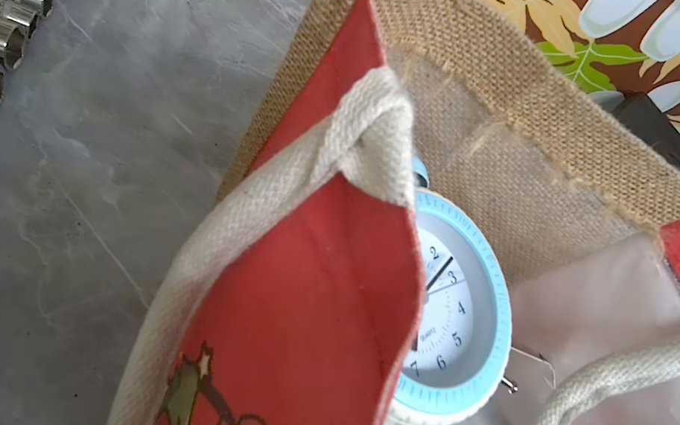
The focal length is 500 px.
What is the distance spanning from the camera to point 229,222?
126 millimetres

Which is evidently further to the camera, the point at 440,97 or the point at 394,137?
the point at 440,97

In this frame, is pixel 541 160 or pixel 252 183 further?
pixel 541 160

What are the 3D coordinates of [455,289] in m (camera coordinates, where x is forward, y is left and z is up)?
(0.197, -0.046, -0.028)

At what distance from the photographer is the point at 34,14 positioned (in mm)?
346

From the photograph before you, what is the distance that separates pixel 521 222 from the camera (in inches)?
8.84

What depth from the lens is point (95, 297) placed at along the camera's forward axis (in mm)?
301

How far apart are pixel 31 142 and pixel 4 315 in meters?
0.11

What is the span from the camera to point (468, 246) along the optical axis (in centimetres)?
19.7

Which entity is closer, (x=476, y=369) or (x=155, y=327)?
(x=155, y=327)

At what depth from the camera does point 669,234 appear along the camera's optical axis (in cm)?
20.1

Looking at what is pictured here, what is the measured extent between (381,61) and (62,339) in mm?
249

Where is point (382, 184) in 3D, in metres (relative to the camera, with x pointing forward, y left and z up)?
(0.110, -0.010, 0.006)

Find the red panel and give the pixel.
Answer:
(313, 301)

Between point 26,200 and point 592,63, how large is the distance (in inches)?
26.96

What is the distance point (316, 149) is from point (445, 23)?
0.279 feet

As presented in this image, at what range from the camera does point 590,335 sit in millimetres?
232

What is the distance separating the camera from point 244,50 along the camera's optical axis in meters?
0.45
